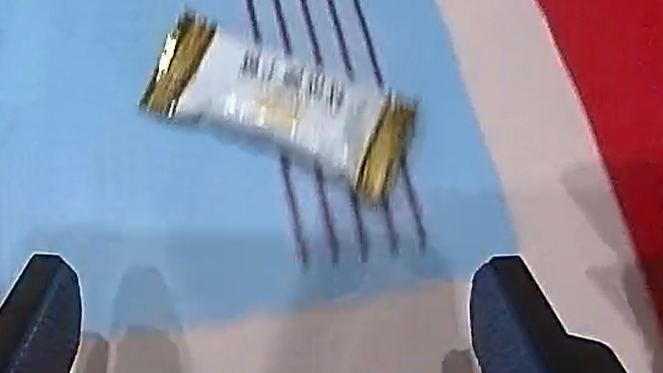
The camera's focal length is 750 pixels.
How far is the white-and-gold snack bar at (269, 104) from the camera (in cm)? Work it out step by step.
Physical size ~ 6.0 cm
Opposite edges: (158, 59), (405, 159)
Size in pixels = sqrt((405 - 158)**2 + (159 - 59)**2) = 266 px
Distance from the camera = focal length * physical size / size in pixels = 750 * 6.0 / 266 = 16.9 cm
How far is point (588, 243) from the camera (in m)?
0.16
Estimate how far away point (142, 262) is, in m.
0.15
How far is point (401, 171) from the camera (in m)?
0.17
